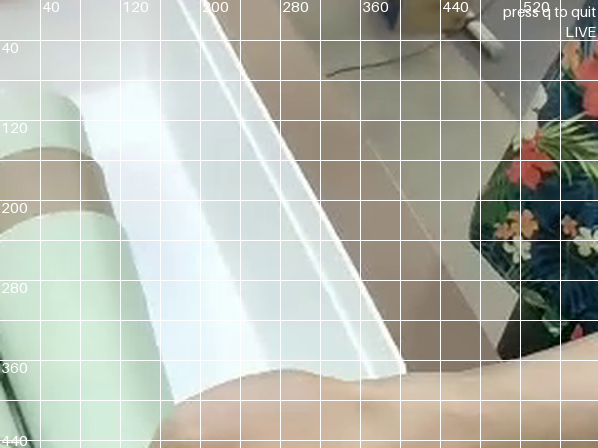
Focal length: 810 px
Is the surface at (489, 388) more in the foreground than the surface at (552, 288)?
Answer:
Yes
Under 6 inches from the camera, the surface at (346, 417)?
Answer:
No
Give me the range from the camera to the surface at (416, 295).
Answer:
26.5 inches
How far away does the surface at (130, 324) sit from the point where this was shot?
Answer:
14.2 inches
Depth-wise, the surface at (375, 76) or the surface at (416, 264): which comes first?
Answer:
The surface at (416, 264)
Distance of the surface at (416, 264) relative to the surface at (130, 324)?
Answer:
14.9 inches
